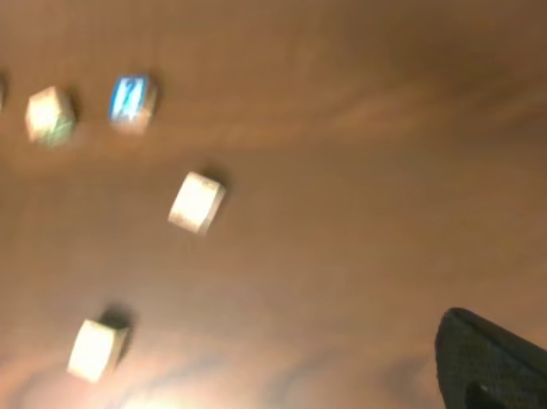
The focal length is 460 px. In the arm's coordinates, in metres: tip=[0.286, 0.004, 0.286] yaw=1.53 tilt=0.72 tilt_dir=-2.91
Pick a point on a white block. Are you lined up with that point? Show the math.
White block: pixel (100, 339)
Where the gripper would land if lowered straight down: (288, 310)
Gap right in the picture ≈ -0.150 m
Gap up in the picture ≈ -0.025 m
Picture right, in the arm's axes = (cos(yaw), sin(yaw)) = (cos(1.53), sin(1.53)) = (0.041, 0.999)
Picture up, in the arm's axes = (-sin(yaw), cos(yaw)) = (-0.999, 0.041)
Move = gap right · picture right + gap up · picture up = -0.150 · (0.041, 0.999) + (-0.025) · (-0.999, 0.041) = (0.019, -0.151) m
Target = tip + move = (0.286, 0.004) + (0.019, -0.151) = (0.305, -0.147) m
Distance to move = √(0.019² + (-0.151)²) = 0.152 m
Lined up (within 0.02 m)? 0.152 ≥ 0.02, so no
